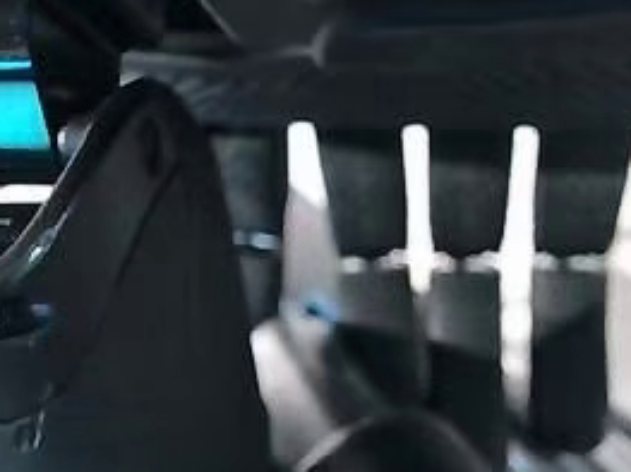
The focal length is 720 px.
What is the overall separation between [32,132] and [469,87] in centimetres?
4.8

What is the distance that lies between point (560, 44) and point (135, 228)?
4.0 centimetres

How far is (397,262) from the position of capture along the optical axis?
5.41 inches

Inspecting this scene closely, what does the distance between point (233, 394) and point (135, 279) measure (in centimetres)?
2.2

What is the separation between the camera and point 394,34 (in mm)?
64

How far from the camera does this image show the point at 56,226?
0.186 ft

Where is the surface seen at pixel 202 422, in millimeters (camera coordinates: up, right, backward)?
(-19, -12, -74)

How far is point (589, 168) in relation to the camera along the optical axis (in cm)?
12.8

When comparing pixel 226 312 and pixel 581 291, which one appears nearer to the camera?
pixel 226 312

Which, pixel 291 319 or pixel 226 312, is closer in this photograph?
pixel 226 312

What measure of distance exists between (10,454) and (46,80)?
3.0cm

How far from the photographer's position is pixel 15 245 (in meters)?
0.06

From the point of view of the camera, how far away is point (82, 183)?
5.8cm

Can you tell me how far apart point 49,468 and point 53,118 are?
2.9 centimetres

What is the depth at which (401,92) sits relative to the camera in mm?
89

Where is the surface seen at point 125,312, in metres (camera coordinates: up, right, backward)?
(-0.007, -0.016, -0.063)

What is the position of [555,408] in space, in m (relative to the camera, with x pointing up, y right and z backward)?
(-0.034, 0.047, -0.136)

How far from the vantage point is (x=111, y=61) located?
0.217 ft

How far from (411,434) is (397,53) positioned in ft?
0.18

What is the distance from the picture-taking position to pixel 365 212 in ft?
0.44

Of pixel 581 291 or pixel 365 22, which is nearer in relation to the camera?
pixel 365 22
